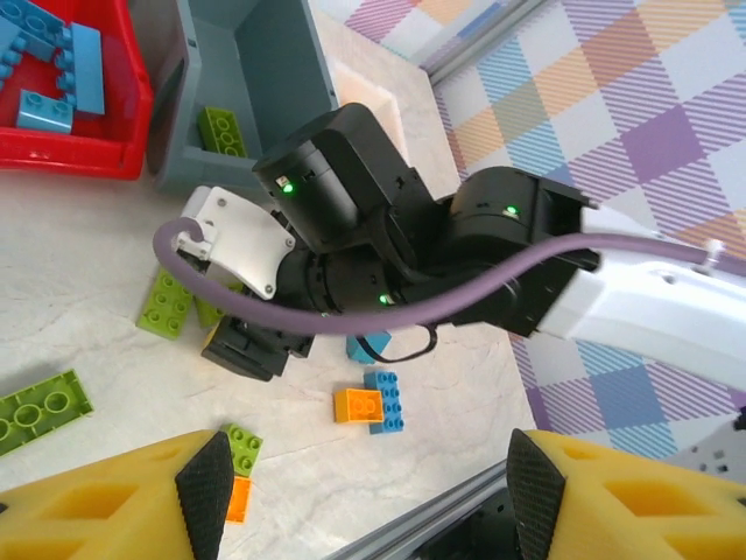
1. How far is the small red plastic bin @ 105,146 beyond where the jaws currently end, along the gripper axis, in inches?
10.9 inches
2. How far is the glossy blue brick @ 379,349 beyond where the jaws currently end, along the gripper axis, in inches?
13.6 inches
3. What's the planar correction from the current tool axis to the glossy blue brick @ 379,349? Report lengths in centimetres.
Right: 1.4 centimetres; down: 21.2 centimetres
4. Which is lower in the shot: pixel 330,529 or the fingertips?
Pixel 330,529
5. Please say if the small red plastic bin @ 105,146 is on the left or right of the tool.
Left
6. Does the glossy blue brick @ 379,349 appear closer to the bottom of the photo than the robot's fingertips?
No
